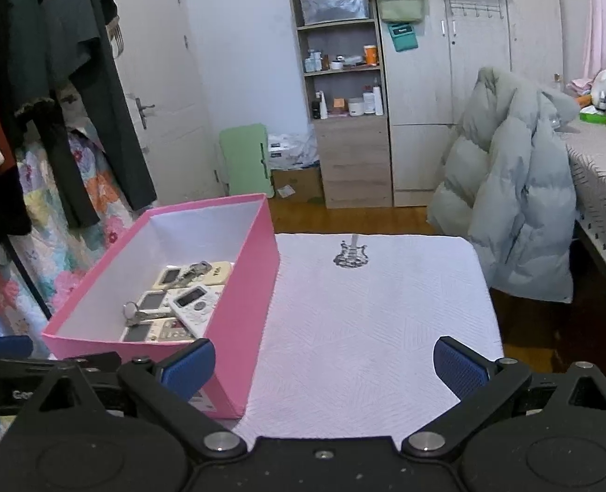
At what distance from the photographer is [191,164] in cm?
232.2

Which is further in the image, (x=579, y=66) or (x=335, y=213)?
(x=335, y=213)

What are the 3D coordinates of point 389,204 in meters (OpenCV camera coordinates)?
(0.567, -0.278, 2.242)

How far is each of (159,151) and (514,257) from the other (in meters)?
1.934

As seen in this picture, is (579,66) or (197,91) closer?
(579,66)

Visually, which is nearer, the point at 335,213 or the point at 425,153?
the point at 425,153

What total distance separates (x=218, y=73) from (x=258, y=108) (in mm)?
418

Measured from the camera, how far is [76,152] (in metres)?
1.036

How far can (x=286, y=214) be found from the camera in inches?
94.13

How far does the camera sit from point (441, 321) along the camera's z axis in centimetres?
37.1

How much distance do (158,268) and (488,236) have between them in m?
0.755

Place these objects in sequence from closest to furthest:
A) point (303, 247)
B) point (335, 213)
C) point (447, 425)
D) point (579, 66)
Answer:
point (447, 425), point (303, 247), point (579, 66), point (335, 213)

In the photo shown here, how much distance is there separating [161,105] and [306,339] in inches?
80.40

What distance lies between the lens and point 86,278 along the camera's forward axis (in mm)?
365

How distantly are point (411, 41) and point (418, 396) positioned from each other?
1.936m

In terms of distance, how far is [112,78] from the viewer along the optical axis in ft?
2.974

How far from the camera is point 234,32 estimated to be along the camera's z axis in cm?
210.3

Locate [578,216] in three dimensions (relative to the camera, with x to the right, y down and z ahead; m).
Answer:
(0.777, -0.095, 0.758)

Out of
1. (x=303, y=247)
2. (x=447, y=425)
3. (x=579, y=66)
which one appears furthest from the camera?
(x=579, y=66)

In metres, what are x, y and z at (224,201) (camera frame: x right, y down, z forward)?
(-0.114, -0.065, 0.496)

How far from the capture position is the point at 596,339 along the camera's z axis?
66.9 cm

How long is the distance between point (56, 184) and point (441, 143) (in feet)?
6.486

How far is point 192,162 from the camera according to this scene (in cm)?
233.9
